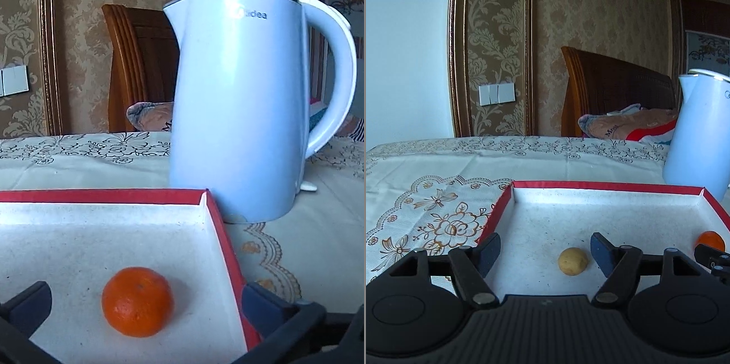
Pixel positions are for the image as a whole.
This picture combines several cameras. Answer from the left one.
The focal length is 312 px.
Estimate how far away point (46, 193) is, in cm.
27.9
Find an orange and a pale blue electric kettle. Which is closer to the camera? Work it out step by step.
Orange: pixel (137, 301), depth ≈ 16.4 cm
Pale blue electric kettle: pixel (243, 112), depth ≈ 26.1 cm
Compare the depths: 16.4 < 26.1
Closer to the camera: orange
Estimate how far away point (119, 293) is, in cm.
16.8
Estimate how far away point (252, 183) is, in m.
0.283
